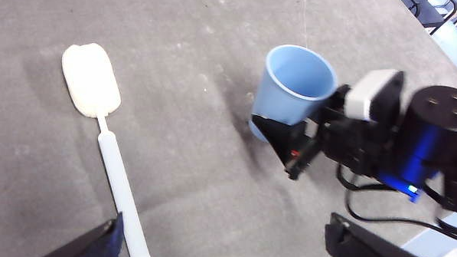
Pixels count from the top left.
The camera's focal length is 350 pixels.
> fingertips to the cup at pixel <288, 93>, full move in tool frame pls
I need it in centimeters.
right 6.7 cm / up 0.3 cm / forward 25.5 cm
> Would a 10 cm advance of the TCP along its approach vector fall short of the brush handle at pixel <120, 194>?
yes
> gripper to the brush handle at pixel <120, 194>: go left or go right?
left
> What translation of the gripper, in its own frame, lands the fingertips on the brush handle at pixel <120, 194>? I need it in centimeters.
left 11.2 cm / down 9.6 cm / forward 21.5 cm
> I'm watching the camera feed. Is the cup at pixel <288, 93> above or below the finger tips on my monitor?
above
